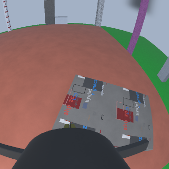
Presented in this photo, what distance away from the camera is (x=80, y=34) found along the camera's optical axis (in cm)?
51.4

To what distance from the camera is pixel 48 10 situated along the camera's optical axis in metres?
1.442

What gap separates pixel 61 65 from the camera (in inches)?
11.27

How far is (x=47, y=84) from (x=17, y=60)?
0.187 meters

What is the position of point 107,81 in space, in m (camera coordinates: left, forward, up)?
(-0.066, 0.267, 0.010)

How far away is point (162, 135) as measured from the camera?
17.0cm

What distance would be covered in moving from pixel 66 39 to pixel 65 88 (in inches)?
12.68

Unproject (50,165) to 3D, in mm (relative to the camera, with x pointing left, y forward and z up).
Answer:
(8, 17, -21)

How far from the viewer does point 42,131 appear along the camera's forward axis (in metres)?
0.149

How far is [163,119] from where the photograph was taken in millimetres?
203

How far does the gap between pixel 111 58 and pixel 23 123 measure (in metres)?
0.363

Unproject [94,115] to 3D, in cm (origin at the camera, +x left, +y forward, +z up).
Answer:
(-2.0, 17.0, -5.7)

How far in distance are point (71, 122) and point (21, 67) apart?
0.245 meters

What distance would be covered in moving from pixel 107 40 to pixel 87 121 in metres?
0.502

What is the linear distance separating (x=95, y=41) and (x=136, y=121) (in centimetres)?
42.9

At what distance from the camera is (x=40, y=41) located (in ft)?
1.327

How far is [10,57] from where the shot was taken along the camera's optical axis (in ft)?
0.964

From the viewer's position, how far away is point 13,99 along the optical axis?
18.0 centimetres
